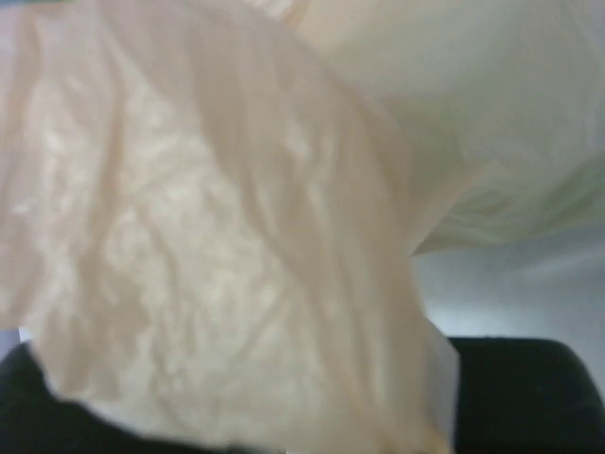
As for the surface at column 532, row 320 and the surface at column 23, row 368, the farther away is the surface at column 532, row 320.
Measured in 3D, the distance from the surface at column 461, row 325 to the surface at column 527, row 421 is 7.3 inches.
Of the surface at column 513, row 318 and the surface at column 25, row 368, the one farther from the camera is the surface at column 513, row 318.
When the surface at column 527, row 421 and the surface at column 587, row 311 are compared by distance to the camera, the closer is the surface at column 527, row 421.
